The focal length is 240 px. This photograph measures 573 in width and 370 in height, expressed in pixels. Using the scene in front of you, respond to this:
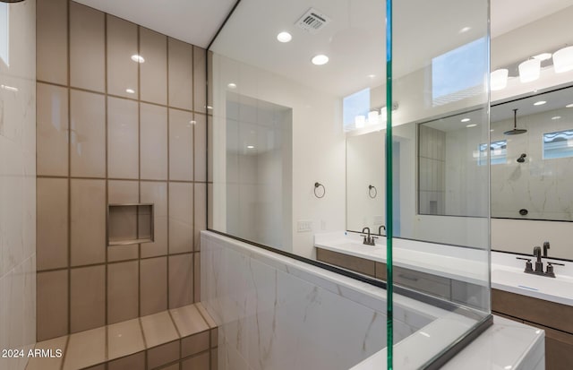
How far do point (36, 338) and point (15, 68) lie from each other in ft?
4.79

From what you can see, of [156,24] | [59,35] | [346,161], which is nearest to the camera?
[59,35]

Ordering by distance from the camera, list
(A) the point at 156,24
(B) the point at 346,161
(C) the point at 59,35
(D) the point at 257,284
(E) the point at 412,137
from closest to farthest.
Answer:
1. (E) the point at 412,137
2. (D) the point at 257,284
3. (C) the point at 59,35
4. (A) the point at 156,24
5. (B) the point at 346,161

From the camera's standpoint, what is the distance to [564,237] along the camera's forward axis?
4.42 ft

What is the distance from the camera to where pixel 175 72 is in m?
1.92

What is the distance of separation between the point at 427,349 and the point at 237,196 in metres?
1.57

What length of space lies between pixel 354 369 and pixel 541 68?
2053mm

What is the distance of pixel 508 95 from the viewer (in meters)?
1.58

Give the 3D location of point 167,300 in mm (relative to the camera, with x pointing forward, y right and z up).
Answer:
(1844, -903, -879)

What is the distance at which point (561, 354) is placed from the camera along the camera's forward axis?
42.8 inches

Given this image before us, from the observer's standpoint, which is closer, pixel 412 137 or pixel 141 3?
pixel 412 137

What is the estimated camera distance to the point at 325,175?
2.23 metres

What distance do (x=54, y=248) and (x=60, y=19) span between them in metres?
1.41

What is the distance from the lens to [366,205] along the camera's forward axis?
2117 millimetres

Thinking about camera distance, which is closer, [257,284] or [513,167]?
[257,284]

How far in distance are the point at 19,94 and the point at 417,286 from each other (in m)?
1.82

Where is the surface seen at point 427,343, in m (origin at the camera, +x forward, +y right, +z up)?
(0.50, 0.29, -0.33)

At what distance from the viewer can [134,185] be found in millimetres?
1726

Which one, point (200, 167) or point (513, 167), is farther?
point (200, 167)

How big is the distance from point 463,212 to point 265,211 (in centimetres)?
132

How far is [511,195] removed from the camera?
155 cm

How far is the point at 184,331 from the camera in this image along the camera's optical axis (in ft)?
5.19

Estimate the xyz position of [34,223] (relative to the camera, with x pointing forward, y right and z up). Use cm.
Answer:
(139, -144, -22)
